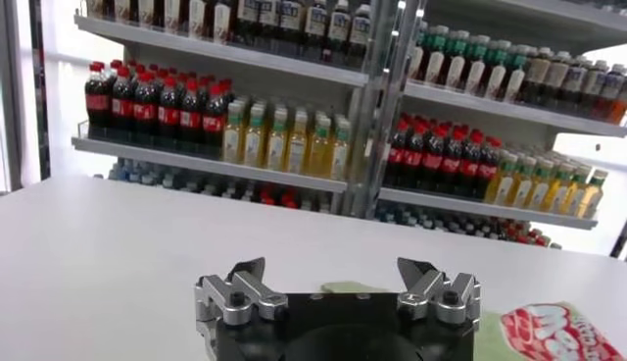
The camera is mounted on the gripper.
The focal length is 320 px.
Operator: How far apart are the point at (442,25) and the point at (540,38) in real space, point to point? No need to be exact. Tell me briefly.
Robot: Going straight from the point at (442,25) to the point at (540,38) covers 438 mm.
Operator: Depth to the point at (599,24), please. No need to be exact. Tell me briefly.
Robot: The distance between the lens and the point at (599,24) is 1099 mm.
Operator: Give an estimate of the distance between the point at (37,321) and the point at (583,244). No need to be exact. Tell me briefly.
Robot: The point at (37,321) and the point at (583,244) sit about 2452 mm from each other.
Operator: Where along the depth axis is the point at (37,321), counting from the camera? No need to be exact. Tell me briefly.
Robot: The estimated depth of the point at (37,321) from the camera is 286 mm.
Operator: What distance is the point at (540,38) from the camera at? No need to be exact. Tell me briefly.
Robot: The point at (540,38) appears at a camera distance of 1358 mm.
